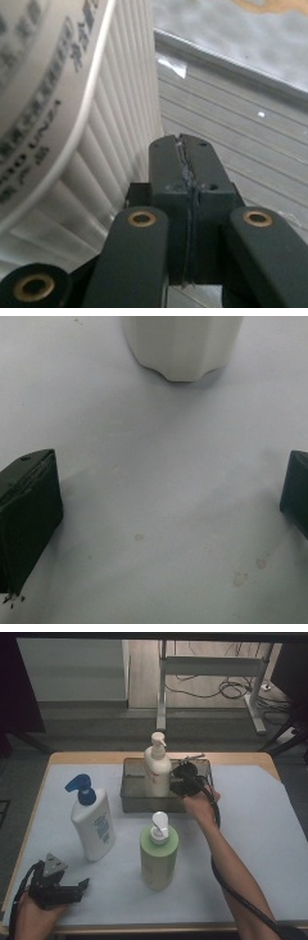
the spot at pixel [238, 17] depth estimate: 16.5 centimetres
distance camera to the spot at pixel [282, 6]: 14.8 centimetres
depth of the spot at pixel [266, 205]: 15.9 centimetres
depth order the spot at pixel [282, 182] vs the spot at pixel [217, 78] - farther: The spot at pixel [217, 78]
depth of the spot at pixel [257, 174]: 16.5 centimetres
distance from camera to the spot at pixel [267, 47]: 17.1 centimetres
